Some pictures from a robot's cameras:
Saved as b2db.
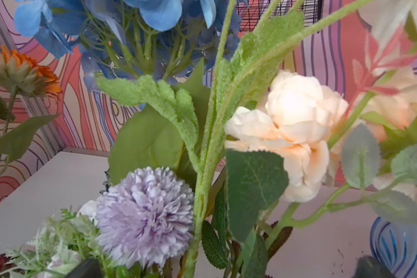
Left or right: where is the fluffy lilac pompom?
left
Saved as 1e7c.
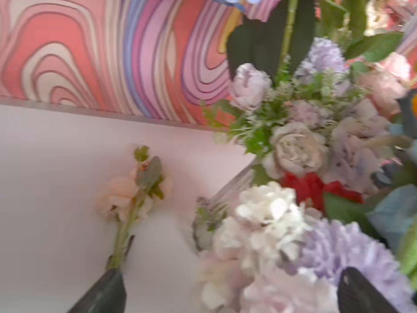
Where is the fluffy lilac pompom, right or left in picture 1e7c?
right
